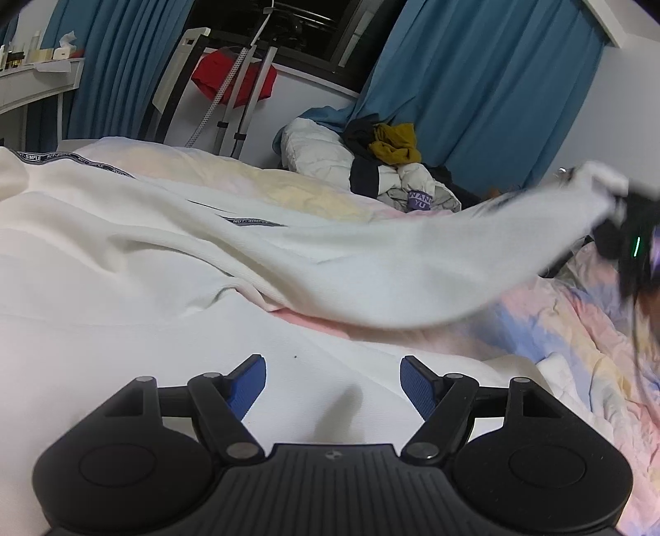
- the spot at pixel (449, 55) or the spot at pixel (298, 157) in front: spot at pixel (298, 157)
- the spot at pixel (498, 56) camera depth (metres): 1.30
- camera range to the spot at pixel (587, 155) (metres): 1.48
- distance between the spot at pixel (425, 127) and the spot at pixel (449, 55) (metres): 0.49
- the spot at pixel (490, 104) camera depth (metres): 1.48
- depth reading for the spot at pixel (487, 52) (metres): 1.26
- 3D distance between the spot at pixel (298, 157) and the spot at pixel (490, 104) (metres): 1.32
